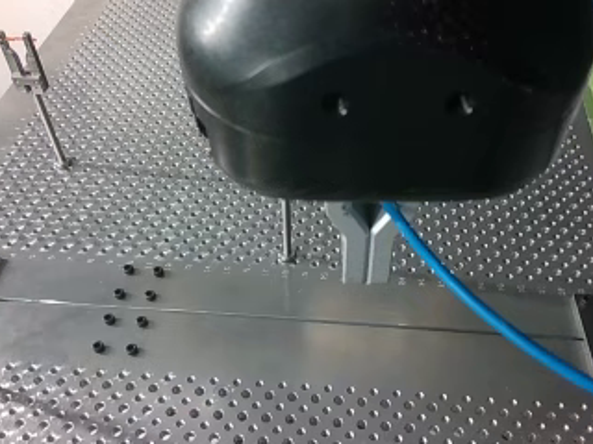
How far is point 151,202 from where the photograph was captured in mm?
649

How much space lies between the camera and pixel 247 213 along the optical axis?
635 mm

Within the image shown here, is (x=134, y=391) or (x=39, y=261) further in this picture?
(x=39, y=261)

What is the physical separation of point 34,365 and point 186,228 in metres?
0.20

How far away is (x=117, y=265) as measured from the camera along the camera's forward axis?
1.918 feet

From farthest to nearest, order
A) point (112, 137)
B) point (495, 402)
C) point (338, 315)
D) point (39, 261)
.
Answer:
point (112, 137)
point (39, 261)
point (338, 315)
point (495, 402)

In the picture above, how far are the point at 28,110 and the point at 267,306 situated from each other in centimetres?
45.8

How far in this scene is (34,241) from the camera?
1.996 ft

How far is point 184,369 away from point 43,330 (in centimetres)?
14.1

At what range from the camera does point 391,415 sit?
1.530ft

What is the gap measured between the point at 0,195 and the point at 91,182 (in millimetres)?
98

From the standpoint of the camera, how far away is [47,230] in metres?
0.62

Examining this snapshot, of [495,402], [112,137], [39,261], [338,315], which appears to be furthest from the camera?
[112,137]

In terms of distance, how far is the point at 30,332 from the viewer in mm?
532

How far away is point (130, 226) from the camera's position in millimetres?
623

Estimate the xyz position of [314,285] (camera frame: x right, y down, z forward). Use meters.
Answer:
(0.018, 0.064, 0.564)

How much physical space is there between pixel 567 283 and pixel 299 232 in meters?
0.28

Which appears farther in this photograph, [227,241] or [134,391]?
[227,241]

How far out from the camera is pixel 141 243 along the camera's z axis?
0.61 m

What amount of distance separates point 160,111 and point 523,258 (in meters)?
0.50

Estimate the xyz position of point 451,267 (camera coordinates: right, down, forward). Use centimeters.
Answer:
(16.0, 4.7, 57.6)

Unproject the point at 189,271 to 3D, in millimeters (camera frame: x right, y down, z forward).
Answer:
(-108, 50, 579)

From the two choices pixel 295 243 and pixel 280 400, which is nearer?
pixel 280 400
